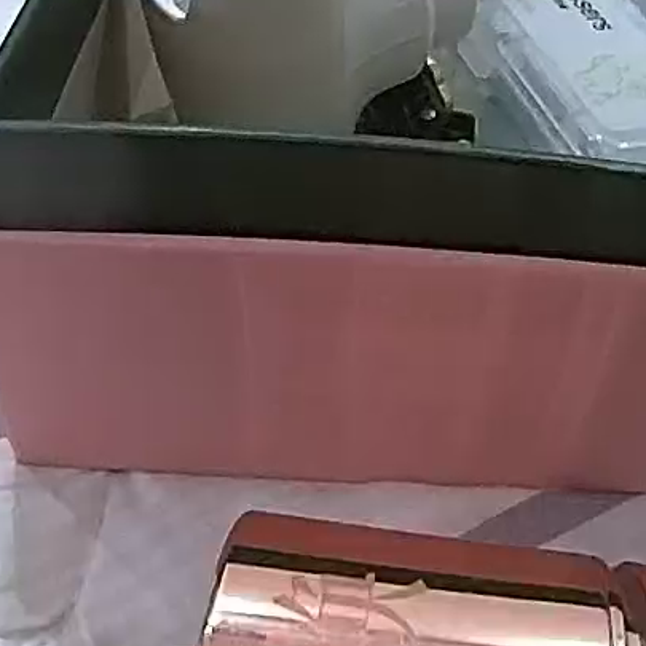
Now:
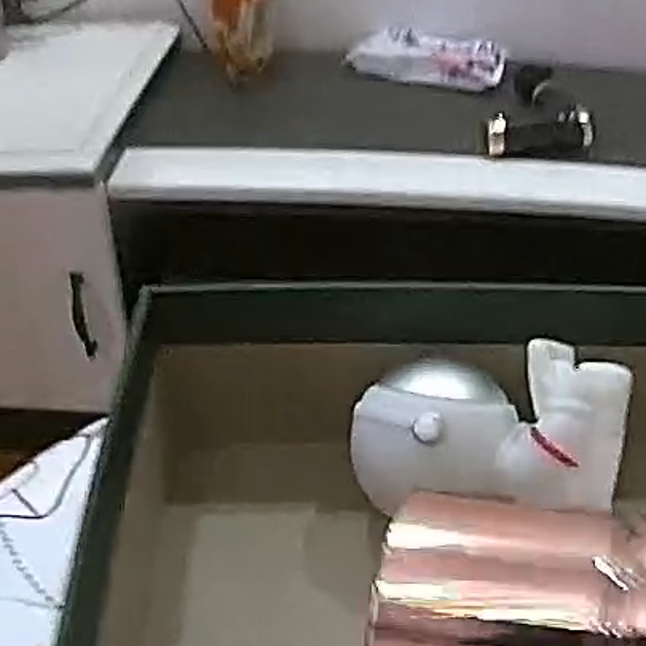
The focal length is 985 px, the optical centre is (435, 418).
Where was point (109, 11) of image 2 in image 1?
out of view
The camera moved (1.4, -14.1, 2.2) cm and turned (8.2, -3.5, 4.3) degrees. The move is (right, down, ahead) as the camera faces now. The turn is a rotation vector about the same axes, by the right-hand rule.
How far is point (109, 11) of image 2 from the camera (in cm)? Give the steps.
In image 1: out of view, so can't triangulate
Depth: about 119.8 cm
